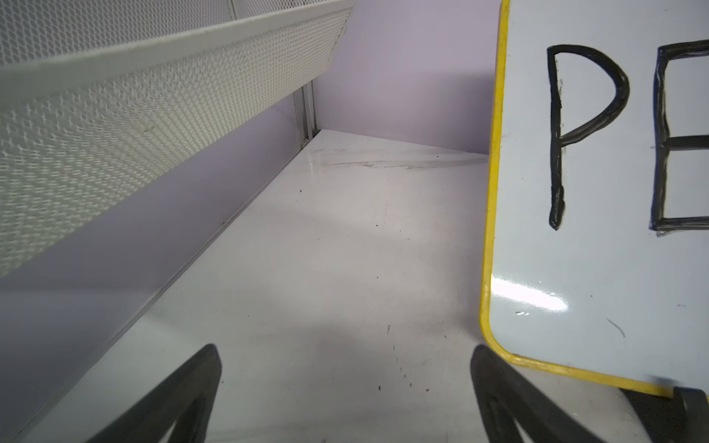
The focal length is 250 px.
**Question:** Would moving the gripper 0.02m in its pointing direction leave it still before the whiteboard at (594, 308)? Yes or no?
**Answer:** yes

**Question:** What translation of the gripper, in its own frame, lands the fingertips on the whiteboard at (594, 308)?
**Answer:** right by 0.159m, down by 0.033m, forward by 0.056m

